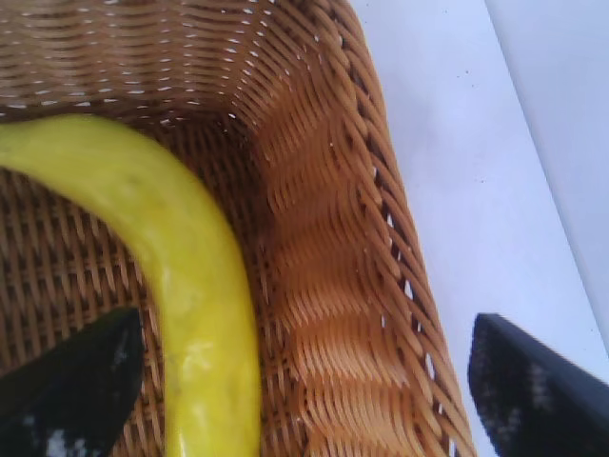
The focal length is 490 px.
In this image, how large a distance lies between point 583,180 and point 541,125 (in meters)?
0.041

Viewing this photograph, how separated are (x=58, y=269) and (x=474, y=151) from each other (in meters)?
0.229

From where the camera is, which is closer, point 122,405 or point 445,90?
point 122,405

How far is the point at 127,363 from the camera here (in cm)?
11.1

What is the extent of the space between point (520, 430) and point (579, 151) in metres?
0.234

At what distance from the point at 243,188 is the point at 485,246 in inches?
5.72

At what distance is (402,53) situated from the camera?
11.28 inches

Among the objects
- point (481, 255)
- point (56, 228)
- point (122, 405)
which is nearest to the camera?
point (122, 405)

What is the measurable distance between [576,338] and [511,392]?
0.217m

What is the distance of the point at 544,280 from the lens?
0.287 metres

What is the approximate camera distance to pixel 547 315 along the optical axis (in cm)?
28.3

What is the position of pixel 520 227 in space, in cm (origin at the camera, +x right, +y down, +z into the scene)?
(12.6, 0.5, 29.0)

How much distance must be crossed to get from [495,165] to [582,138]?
4.9 cm

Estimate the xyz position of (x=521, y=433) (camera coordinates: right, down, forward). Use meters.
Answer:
(0.043, 0.043, 0.098)

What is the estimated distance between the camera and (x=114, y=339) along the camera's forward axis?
10.3 centimetres

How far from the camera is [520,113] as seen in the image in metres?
0.303

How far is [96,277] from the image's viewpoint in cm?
21.7

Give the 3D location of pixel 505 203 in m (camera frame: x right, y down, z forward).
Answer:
(0.117, -0.009, 0.290)

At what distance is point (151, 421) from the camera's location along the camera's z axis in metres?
0.200

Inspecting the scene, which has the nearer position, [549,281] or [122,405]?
[122,405]

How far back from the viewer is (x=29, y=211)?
0.214m

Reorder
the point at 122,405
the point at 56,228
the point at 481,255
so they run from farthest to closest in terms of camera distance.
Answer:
the point at 481,255, the point at 56,228, the point at 122,405

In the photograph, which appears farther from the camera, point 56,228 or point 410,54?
point 410,54
